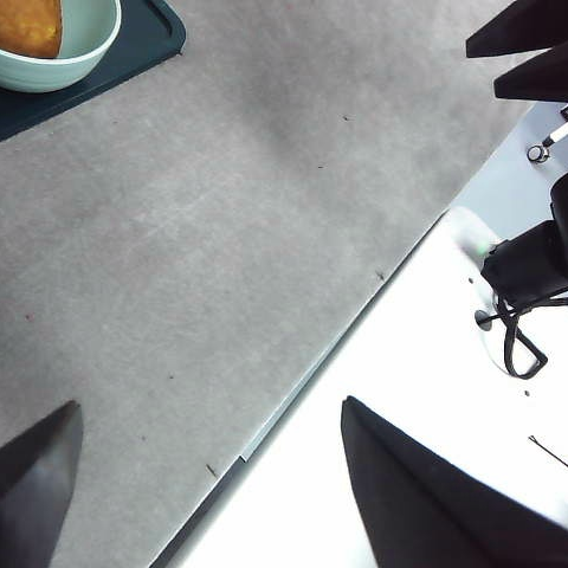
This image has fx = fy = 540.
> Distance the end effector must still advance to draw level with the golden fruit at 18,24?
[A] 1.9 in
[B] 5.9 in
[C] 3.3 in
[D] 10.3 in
[D]
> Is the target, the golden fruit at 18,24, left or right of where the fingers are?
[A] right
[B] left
[B]
